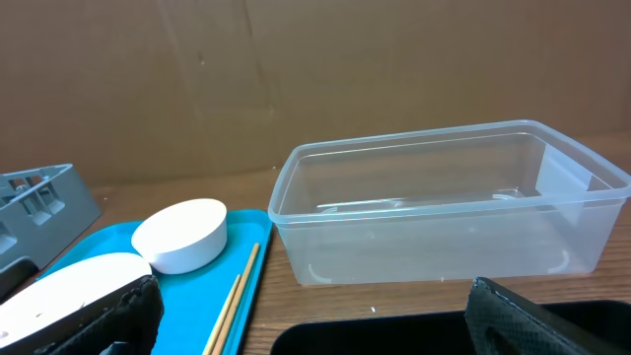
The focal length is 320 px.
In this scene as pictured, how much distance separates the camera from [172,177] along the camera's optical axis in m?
0.683

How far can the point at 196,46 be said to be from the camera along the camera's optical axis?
1.817 ft

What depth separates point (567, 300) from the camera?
276 mm

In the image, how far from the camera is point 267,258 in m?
0.398

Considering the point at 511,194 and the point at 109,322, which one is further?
the point at 511,194

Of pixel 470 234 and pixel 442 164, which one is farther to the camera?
pixel 442 164

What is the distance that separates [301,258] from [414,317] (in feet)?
0.426

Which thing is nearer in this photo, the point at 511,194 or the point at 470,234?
the point at 470,234

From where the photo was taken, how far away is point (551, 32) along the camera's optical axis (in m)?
0.489

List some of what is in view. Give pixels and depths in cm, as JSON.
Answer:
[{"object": "bowl", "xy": [182, 235], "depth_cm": 38.9}, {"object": "chopsticks", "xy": [238, 297], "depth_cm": 33.8}]

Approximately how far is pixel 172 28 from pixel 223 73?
0.110 meters

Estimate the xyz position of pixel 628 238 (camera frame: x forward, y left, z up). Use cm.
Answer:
(32.7, -32.5, -6.4)

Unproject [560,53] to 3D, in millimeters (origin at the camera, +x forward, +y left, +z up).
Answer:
(501, -392, 194)

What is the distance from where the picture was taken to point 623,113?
532 mm

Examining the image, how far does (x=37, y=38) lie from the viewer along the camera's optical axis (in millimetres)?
576

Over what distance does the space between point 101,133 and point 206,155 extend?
0.734 ft

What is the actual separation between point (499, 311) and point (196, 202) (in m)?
0.432

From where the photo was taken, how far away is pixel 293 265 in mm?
331
